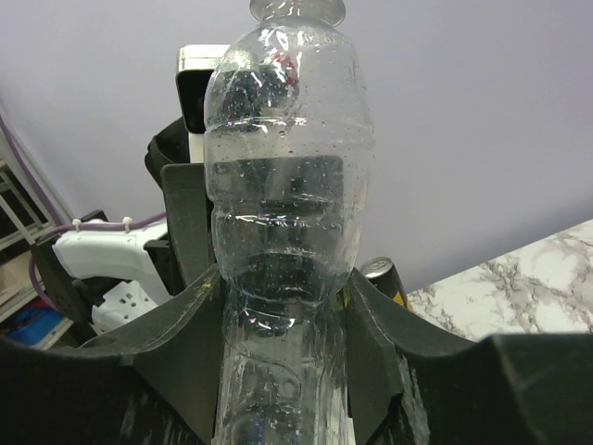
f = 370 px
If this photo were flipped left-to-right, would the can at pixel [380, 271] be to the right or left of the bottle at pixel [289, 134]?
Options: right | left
left
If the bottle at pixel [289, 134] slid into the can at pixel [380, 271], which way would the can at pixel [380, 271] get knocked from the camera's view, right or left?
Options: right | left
right
